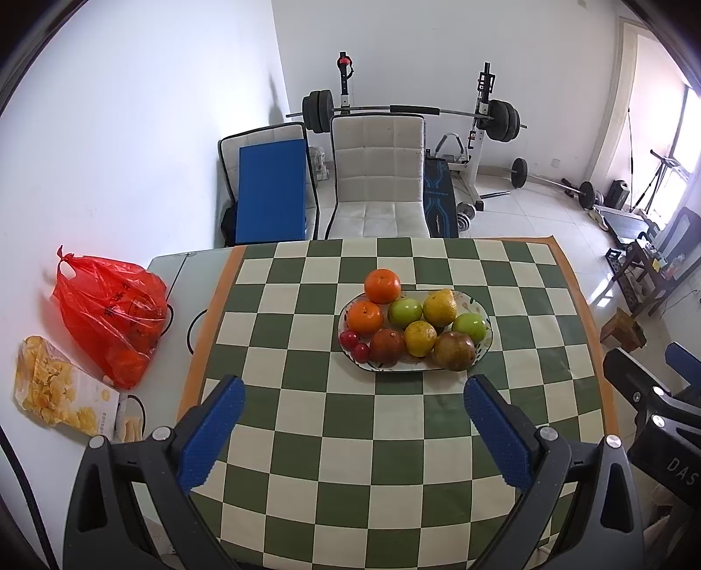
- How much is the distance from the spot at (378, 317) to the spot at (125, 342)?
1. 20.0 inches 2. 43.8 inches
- 1. 20.0 inches
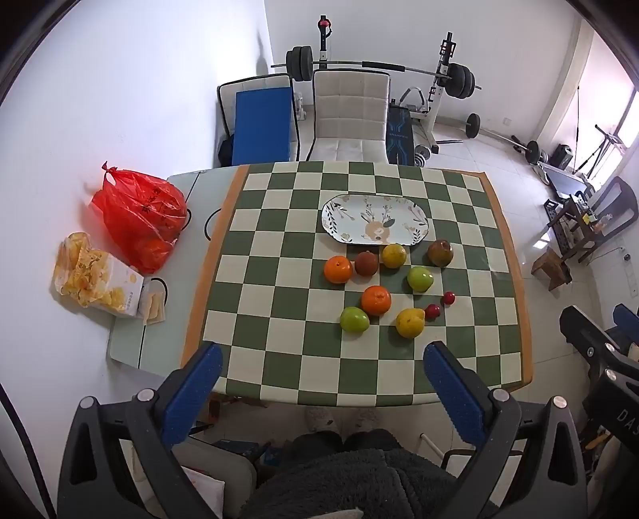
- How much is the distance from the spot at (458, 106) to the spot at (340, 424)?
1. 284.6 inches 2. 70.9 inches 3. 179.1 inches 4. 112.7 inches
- 4. 112.7 inches
